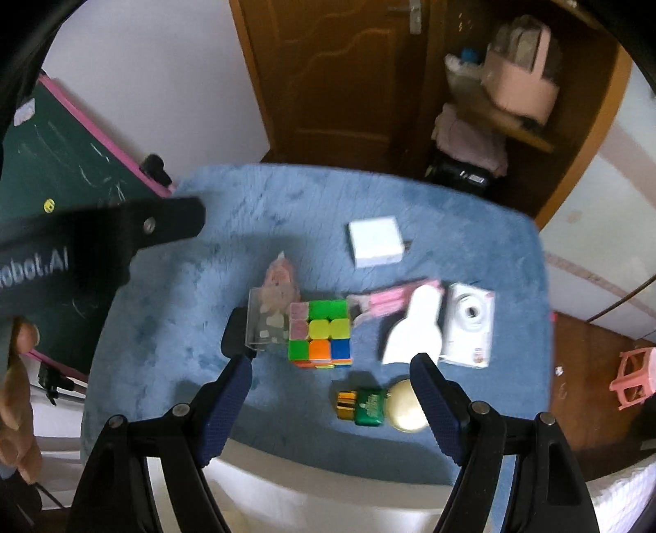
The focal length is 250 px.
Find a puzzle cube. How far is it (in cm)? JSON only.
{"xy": [320, 334], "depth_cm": 21.4}
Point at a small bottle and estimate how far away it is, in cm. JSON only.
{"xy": [369, 405], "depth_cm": 20.1}
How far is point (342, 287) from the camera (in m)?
0.289
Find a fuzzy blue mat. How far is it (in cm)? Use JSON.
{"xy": [172, 328], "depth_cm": 28.4}
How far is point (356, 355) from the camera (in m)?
0.256
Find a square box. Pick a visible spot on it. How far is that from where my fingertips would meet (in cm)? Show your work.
Where the fingertips would meet: at (334, 358), depth ≈ 12.9 cm
Square box: at (375, 242), depth ≈ 27.6 cm
Ahead = object depth - fingertip depth = 27.6 - 12.9 = 14.7 cm
Right of the fingertips ≈ 4.7 cm
Down from the fingertips ≈ -8.8 cm
Total distance = sqrt(ahead^2 + right^2 + down^2) = sqrt(14.7^2 + 4.7^2 + (-8.8)^2) = 17.8 cm
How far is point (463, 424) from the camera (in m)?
0.065
